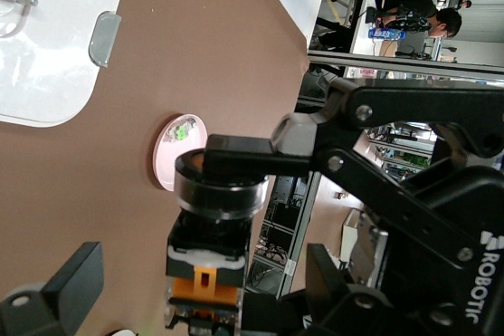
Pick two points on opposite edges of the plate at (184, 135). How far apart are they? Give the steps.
Actual span ≈ 16.7 cm
Opposite edges: (155, 176), (198, 117)
Span in pixels = √((198 - 155)² + (176 - 117)²) = 73 px
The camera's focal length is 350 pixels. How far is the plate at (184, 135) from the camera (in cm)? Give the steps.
Distance from the camera = focal length × actual span / span in pixels = 350 × 16.7 / 73 = 80.1 cm
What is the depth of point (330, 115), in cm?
16.0
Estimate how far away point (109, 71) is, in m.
0.603
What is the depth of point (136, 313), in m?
0.807
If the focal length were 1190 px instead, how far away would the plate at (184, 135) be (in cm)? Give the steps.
Distance from the camera = focal length × actual span / span in pixels = 1190 × 16.7 / 73 = 272.2 cm
